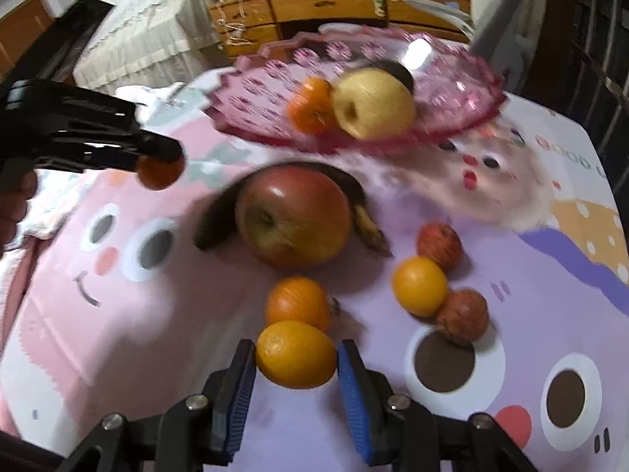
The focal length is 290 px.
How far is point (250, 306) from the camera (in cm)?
19.3
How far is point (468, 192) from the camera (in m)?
0.198
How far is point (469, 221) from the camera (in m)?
0.186
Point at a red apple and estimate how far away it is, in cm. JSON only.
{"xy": [293, 217], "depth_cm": 15.3}
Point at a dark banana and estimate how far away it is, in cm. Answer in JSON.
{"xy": [215, 228], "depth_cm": 21.0}
